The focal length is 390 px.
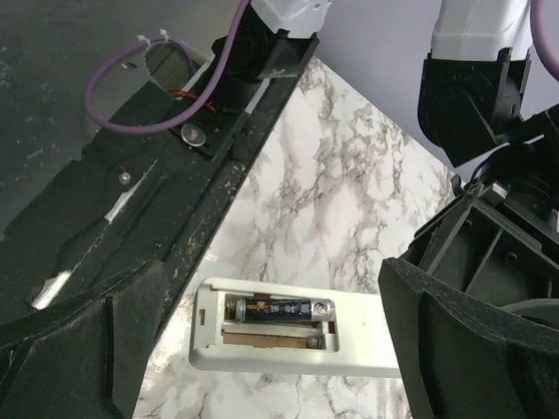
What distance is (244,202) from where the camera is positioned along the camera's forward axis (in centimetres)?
46.7

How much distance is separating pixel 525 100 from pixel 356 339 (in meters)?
0.690

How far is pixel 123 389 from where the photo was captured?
0.111 meters

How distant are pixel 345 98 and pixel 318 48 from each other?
0.123 metres

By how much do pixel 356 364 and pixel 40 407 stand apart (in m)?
0.125

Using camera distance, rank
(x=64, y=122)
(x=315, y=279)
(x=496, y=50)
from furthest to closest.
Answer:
(x=315, y=279) > (x=64, y=122) > (x=496, y=50)

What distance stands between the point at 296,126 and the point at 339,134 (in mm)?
85

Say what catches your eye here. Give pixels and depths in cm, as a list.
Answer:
- remote (359, 352): 17.0 cm

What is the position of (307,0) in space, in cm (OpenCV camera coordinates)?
(2.6, -19.8, 37.4)

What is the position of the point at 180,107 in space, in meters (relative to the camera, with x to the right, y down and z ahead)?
(-0.117, -0.121, 0.472)

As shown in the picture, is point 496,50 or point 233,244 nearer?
point 496,50

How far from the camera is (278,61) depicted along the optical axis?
42.1 centimetres

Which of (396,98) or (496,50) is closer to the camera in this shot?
(496,50)

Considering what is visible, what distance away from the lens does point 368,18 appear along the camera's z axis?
66.8 centimetres

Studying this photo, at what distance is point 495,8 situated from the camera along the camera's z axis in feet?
0.828

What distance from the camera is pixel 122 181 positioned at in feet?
1.293

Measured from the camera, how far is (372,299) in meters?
0.186

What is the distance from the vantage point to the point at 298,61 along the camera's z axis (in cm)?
44.2
